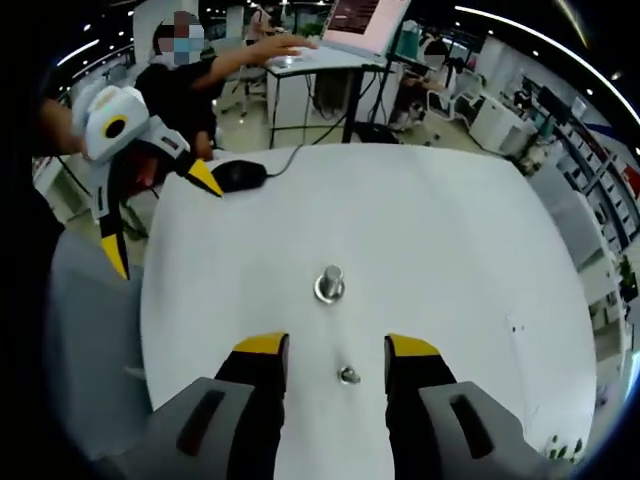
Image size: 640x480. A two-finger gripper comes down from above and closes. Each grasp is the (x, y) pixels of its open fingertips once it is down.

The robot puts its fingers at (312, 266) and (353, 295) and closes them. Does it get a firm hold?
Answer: Yes

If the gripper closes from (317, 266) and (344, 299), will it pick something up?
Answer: Yes

